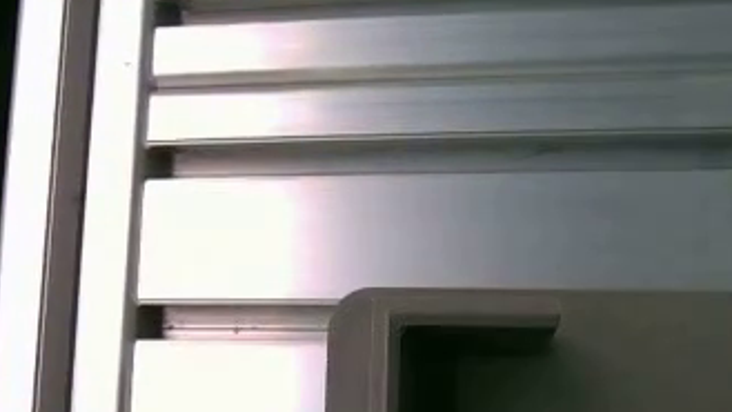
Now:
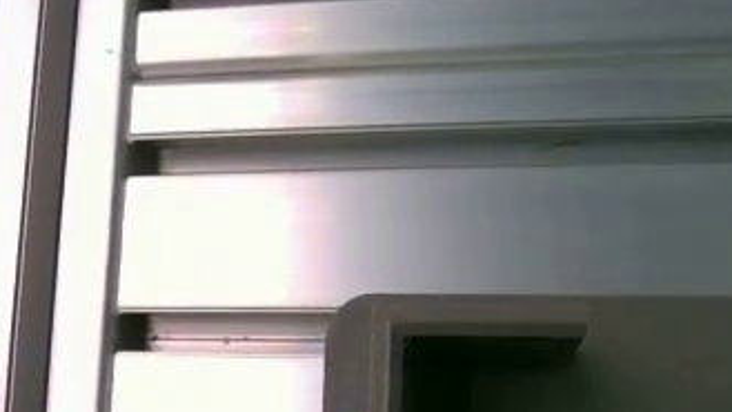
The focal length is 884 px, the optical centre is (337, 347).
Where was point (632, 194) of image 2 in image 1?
[603, 198]
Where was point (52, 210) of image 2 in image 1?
[75, 210]
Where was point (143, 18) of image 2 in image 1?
[159, 33]
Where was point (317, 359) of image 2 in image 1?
[320, 346]
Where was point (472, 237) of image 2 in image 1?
[459, 235]
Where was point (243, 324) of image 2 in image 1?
[252, 314]
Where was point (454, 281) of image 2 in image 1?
[443, 276]
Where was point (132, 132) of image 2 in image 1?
[149, 138]
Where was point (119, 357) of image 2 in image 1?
[138, 345]
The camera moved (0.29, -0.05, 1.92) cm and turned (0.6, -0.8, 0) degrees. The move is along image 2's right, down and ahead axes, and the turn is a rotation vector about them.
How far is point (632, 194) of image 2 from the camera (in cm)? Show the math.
Same point in image 1: (603, 198)
Lens distortion: small
Corrected for the turn = (603, 198) rotated by (-0.6, 0.8, 0) degrees = (616, 207)
Parallax in x = 616 - 632 = -16 px
Pixels from centre = 616 - 337 = 279 px
Depth = (focal length * move right - pixels from centre * move ahead) / parallax = (884 * 0.29 - 279 * 1.92) / (-16) = (256.36 - 535.68) / (-16) = -279.32 / (-16) = 17.5 cm
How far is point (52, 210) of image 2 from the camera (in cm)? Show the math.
Same point in image 1: (75, 210)
Lens distortion: small
Corrected for the turn = (75, 210) rotated by (-0.6, 0.8, 0) degrees = (89, 220)
Parallax in x = 89 - 52 = 37 px
Pixels from centre = 89 - 337 = -248 px
Depth = (focal length * move right - pixels from centre * move ahead) / parallax = (884 * 0.29 - (-248) * 1.92) / 37 = (256.36 - (-476.16)) / 37 = 732.52 / 37 = 19.8 cm
